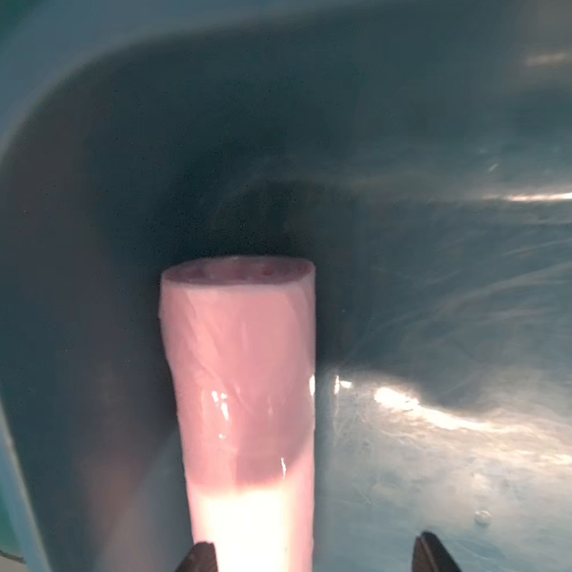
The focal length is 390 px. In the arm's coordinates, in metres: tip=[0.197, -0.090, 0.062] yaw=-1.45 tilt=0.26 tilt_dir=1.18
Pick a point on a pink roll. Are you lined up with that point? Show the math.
Pink roll: pixel (235, 304)
Going straight down, the gripper lands at: (339, 420)
Offset right in the picture ≈ -0.019 m
Offset up in the picture ≈ 0.052 m
Picture right, in the arm's axes = (cos(yaw), sin(yaw)) = (cos(-1.45), sin(-1.45)) = (0.121, -0.993)
Picture up, in the arm's axes = (-sin(yaw), cos(yaw)) = (0.993, 0.121)
Move = offset right · picture right + offset up · picture up = -0.019 · (0.121, -0.993) + 0.052 · (0.993, 0.121) = (0.049, 0.025) m
Goal = tip + move = (0.197, -0.090) + (0.049, 0.025) = (0.246, -0.065) m
Length of the move = √(0.049² + 0.025²) = 0.055 m
Lined up (within 0.02 m)? 0.055 ≥ 0.02, so no
